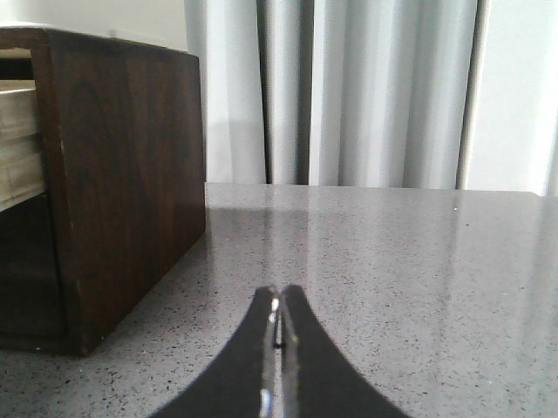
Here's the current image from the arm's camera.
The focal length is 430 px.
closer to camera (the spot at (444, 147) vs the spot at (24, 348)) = the spot at (24, 348)
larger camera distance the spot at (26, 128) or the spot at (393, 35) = the spot at (393, 35)
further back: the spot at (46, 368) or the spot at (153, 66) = the spot at (153, 66)
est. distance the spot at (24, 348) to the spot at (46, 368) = 2.9 cm
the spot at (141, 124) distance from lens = 34.1 cm
